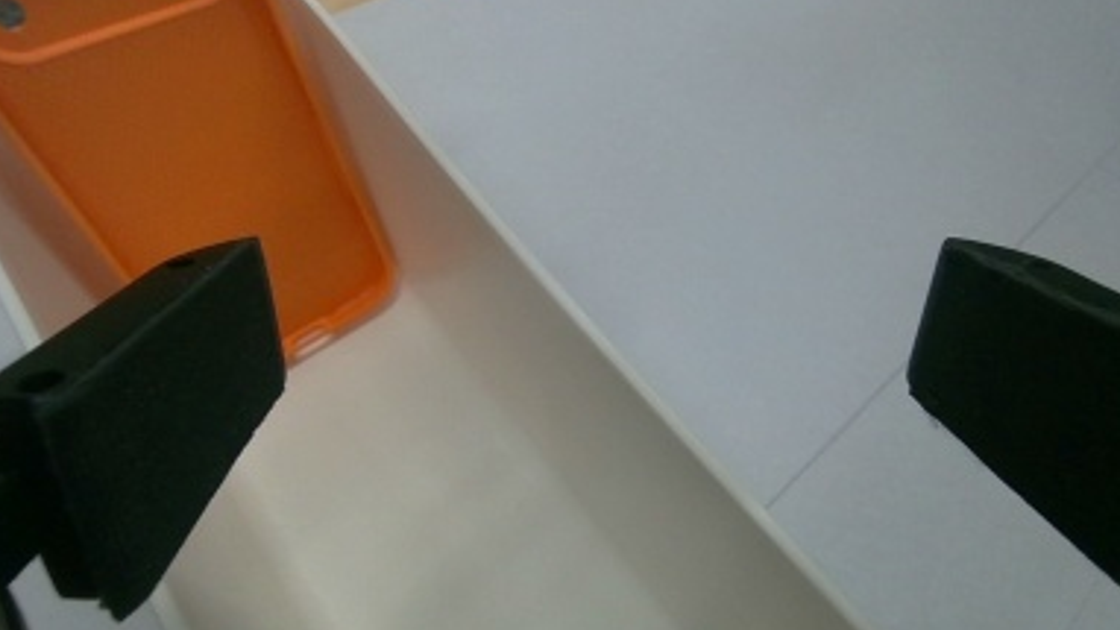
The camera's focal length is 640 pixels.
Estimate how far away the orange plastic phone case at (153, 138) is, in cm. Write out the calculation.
Actual size: about 7.3 cm
Edges: (50, 188), (299, 69)
Apparent size = sqrt((299 - 50)^2 + (188 - 69)^2) = 276 px
Depth = focal length * actual size / apparent size = 640 * 7.3 / 276 = 16.9 cm
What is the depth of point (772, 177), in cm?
29.2
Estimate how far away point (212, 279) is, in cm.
7.5
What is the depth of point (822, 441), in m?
0.23
